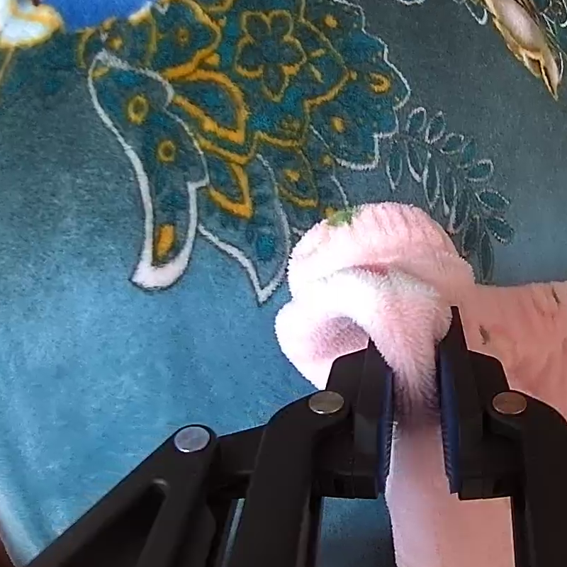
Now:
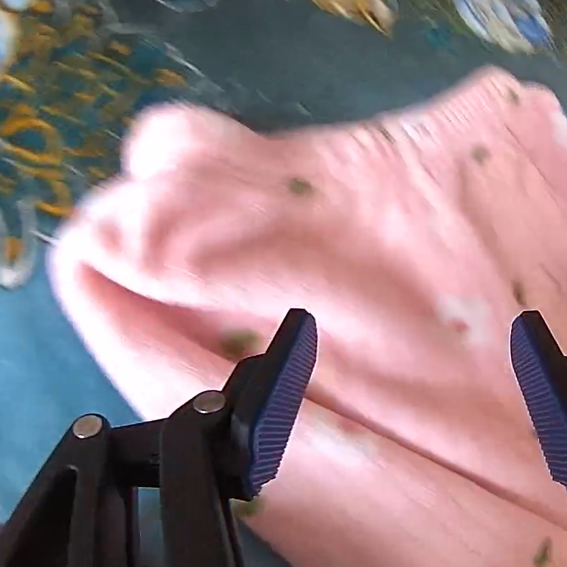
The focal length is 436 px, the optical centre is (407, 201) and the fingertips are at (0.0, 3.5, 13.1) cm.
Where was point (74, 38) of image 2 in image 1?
out of view
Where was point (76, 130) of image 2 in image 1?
[271, 110]
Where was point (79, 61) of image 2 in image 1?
[282, 17]
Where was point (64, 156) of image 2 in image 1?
[253, 140]
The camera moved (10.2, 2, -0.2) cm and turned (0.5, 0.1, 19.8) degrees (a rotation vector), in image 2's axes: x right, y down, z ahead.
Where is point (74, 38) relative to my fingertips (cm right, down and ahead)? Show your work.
In image 1: out of view, so can't triangulate
Depth by eye: about 18.9 cm
Right of the camera: about -19.8 cm
Down from the camera: about -9.7 cm
Offset = (right, down, depth) - fingertips = (-19.8, -9.7, 18.9) - (0.0, 3.5, 13.1) = (-19.8, -13.2, 5.8) cm
Would the fingertips close on that exact spot? no
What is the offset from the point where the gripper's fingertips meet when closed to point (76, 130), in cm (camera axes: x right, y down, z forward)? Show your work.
In image 1: (271, 110)
Lens distortion: too large to triangulate
Depth by eye: about 17.4 cm
Right of the camera: about -17.0 cm
Down from the camera: about -3.6 cm
Offset = (right, down, depth) - fingertips = (-17.0, -3.6, 17.4) - (0.0, 3.5, 13.1) = (-17.0, -7.1, 4.3) cm
Would the fingertips close on that exact spot? no
